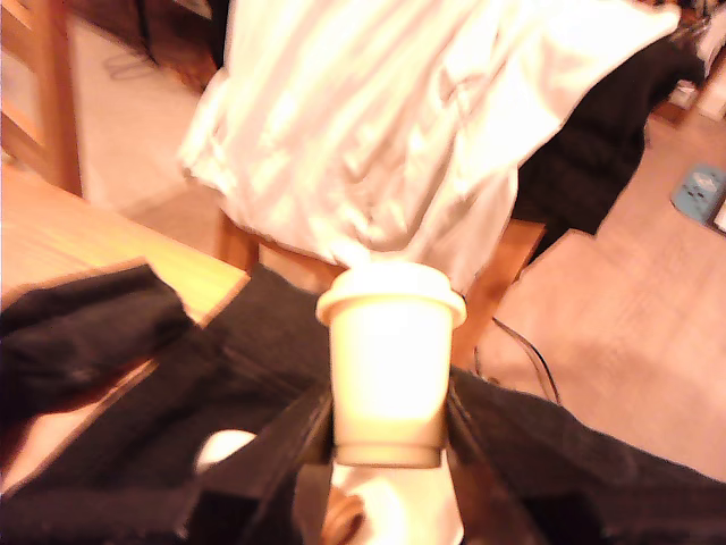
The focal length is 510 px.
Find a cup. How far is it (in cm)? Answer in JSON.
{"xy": [391, 315], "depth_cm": 11.6}
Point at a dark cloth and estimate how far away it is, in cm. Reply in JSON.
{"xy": [69, 335], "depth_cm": 27.7}
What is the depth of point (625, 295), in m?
1.515
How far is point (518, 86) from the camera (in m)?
0.348
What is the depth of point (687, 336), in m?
1.439
